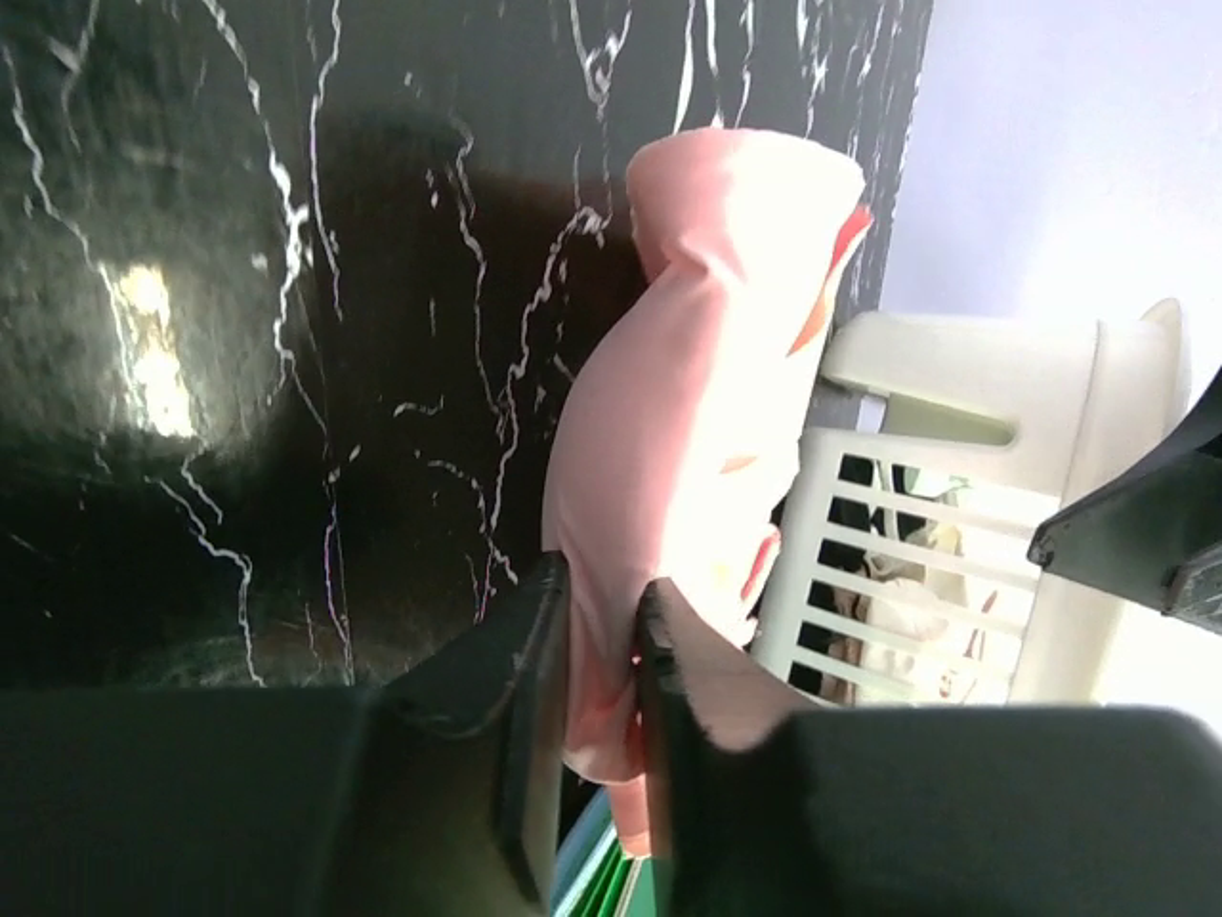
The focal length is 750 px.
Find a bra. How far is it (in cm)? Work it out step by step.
Pixel: (697, 383)
Opposite edges: (584, 776), (767, 133)
Size in the image = √((767 - 584)² + (776 - 133)²) = 669 px
True size ≈ 12.1 cm
Depth = focal length × true size / size in the image = 750 × 12.1 / 669 = 13.6 cm
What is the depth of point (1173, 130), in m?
0.51
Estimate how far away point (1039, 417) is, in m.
0.33
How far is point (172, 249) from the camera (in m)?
0.09
